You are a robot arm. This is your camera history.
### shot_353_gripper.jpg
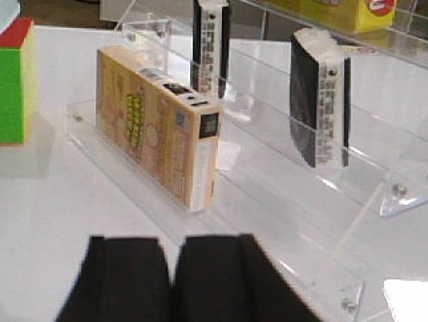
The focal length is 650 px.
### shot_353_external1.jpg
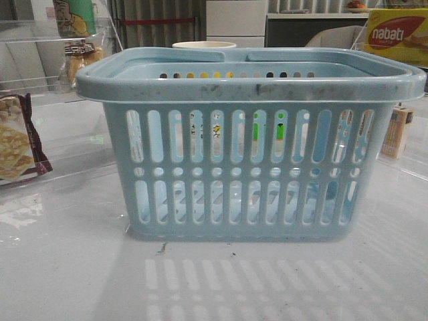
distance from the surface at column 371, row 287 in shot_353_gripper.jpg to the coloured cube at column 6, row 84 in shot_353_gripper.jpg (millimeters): 325
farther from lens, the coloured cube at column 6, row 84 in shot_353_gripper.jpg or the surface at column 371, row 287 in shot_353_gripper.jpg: coloured cube at column 6, row 84 in shot_353_gripper.jpg
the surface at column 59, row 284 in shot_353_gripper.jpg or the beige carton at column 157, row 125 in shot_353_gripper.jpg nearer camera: surface at column 59, row 284 in shot_353_gripper.jpg
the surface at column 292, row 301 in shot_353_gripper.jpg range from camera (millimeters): 94
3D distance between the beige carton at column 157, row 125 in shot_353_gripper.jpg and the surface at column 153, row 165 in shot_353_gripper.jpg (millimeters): 35
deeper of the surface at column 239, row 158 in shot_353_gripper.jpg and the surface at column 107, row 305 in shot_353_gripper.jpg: surface at column 239, row 158 in shot_353_gripper.jpg
